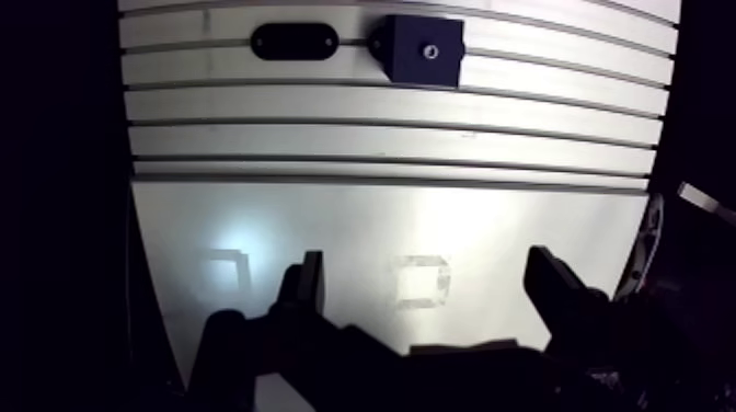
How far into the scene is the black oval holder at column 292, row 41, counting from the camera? 45.5 cm.
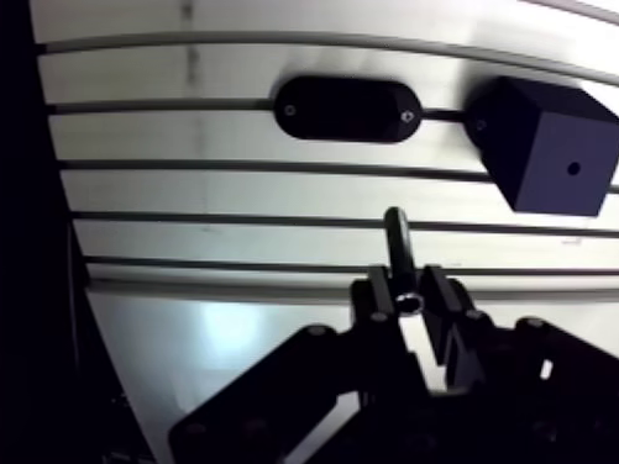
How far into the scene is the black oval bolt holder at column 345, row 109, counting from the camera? 31.3 cm.
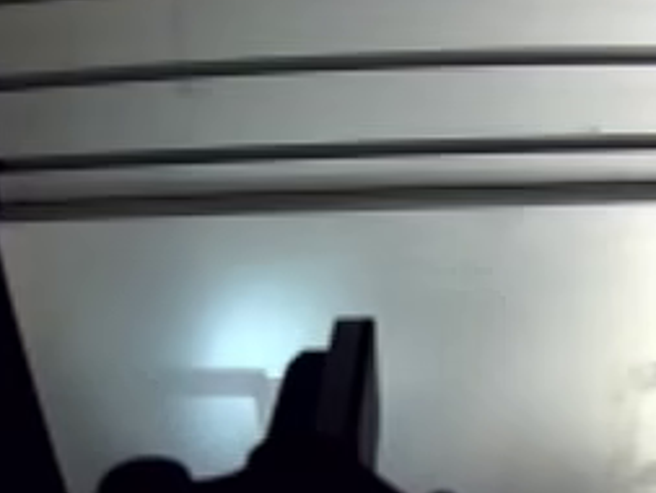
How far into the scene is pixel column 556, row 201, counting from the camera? 53.3 cm.
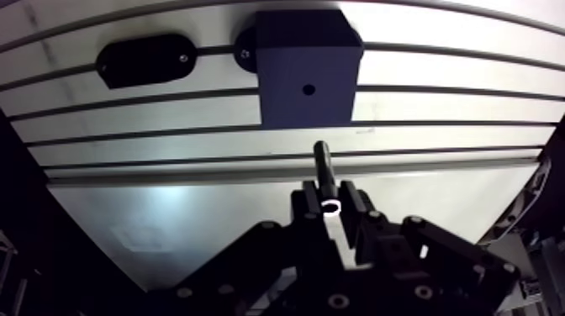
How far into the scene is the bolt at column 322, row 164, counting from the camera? 18.4 cm.
